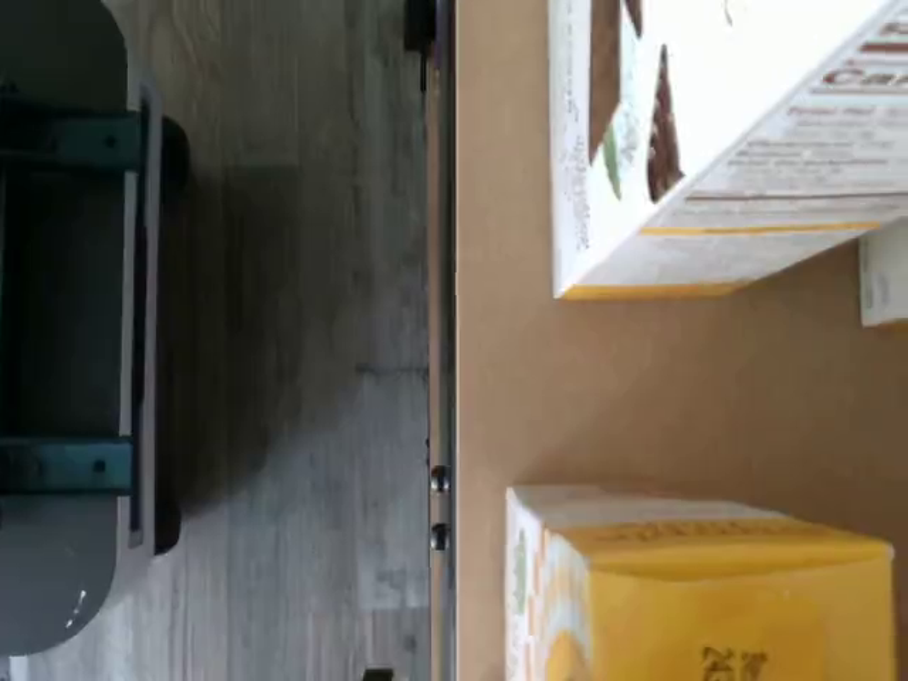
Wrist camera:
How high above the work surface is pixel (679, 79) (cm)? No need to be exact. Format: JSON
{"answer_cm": 13}
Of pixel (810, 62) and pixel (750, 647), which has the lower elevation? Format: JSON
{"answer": "pixel (750, 647)"}
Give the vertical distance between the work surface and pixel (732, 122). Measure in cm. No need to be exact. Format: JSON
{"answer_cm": 15}
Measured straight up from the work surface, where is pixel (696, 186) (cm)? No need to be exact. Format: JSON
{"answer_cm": 13}
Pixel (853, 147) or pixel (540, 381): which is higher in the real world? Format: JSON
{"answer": "pixel (853, 147)"}
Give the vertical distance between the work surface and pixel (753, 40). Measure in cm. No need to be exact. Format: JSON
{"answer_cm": 16}
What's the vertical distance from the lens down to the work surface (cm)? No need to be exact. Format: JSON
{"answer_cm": 26}
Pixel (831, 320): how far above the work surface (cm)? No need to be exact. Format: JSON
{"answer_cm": 0}
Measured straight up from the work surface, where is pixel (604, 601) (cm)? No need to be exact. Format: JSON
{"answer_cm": 13}
